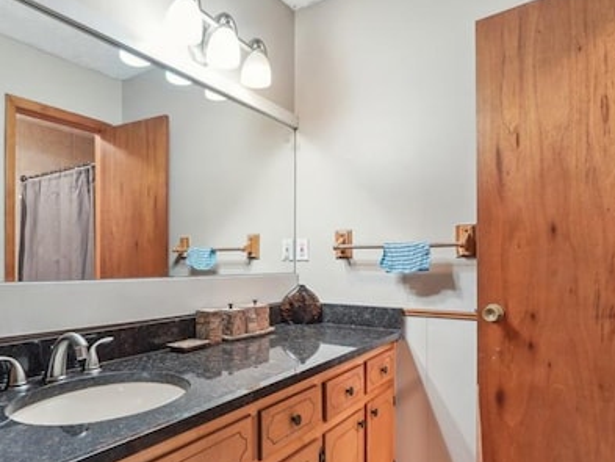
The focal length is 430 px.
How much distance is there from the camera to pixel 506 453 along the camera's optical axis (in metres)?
1.60

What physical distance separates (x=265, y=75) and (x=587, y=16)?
115 cm

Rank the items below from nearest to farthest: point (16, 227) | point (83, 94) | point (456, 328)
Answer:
point (16, 227) → point (83, 94) → point (456, 328)

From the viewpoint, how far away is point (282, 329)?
1.88m

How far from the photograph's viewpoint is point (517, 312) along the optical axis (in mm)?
1601

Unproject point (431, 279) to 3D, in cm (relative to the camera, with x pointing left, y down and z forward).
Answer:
(-52, 22, 191)

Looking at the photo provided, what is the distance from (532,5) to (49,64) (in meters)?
1.63

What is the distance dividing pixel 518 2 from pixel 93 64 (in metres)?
1.63

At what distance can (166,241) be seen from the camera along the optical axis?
5.23 feet

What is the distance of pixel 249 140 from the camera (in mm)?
2071

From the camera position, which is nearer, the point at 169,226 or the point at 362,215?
the point at 169,226

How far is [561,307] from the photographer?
1539mm

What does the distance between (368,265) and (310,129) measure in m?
0.76

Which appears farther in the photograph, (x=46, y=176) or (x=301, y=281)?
(x=301, y=281)

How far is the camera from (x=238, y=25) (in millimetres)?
1977

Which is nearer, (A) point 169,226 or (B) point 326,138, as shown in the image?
(A) point 169,226

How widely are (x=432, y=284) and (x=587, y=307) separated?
0.55 m

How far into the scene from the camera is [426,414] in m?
1.87

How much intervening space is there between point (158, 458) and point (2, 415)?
344 millimetres

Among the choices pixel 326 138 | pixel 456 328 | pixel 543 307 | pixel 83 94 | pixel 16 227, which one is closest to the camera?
pixel 16 227

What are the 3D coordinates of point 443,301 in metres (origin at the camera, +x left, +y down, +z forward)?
(-0.57, 0.31, 1.88)

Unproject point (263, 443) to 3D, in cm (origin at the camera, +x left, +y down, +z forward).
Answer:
(11, 54, 104)

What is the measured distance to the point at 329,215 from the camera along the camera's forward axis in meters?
2.18
